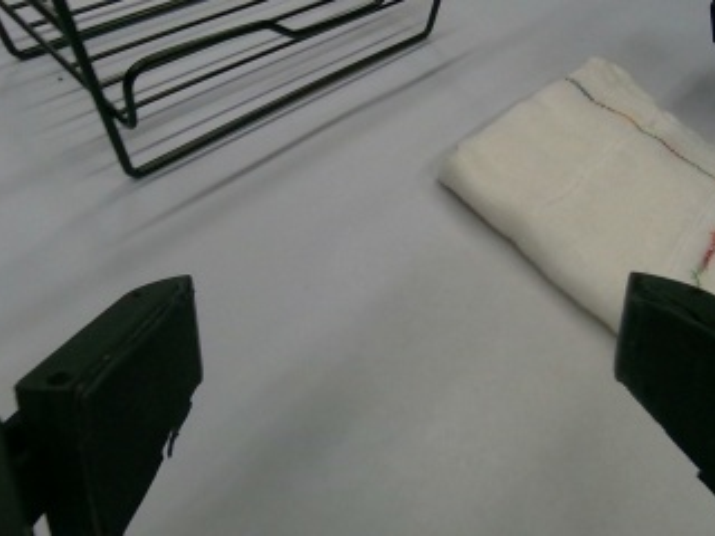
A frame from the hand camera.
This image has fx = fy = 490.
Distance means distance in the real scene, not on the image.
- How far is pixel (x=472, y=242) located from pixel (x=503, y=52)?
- 15.5 cm
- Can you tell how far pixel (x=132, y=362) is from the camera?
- 6.8 cm
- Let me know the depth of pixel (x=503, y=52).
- 29.1 cm
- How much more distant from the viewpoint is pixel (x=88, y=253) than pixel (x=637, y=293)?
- 9.1 cm
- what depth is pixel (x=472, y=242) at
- 20.1 cm
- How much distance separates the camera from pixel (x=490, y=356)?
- 17.1 cm
